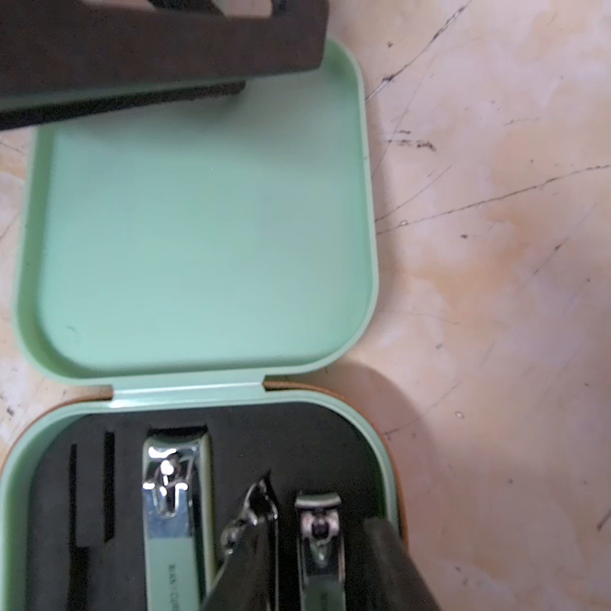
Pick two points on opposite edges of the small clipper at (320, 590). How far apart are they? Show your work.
Actual size ≈ 1.3 cm
Edge pixels: (298, 591), (345, 589)
Size in the image = sqrt((345 - 298)^2 + (591 - 589)^2) = 47 px
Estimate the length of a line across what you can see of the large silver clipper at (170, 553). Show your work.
Actual size ≈ 1.9 cm
Edge pixels: (145, 555), (213, 552)
Size in the image = sqrt((213 - 145)^2 + (555 - 552)^2) = 68 px
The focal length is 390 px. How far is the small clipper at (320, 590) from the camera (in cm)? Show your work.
Distance from the camera = focal length * actual size / size in the image = 390 * 1.3 / 47 = 10.8 cm
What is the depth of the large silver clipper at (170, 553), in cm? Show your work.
Distance from the camera = focal length * actual size / size in the image = 390 * 1.9 / 68 = 10.9 cm
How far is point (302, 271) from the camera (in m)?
0.120
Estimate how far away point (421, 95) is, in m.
0.132
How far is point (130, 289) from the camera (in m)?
0.120
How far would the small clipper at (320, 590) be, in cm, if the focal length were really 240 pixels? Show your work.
Distance from the camera = focal length * actual size / size in the image = 240 * 1.3 / 47 = 6.6 cm
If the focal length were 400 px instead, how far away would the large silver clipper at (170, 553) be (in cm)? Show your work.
Distance from the camera = focal length * actual size / size in the image = 400 * 1.9 / 68 = 11.2 cm
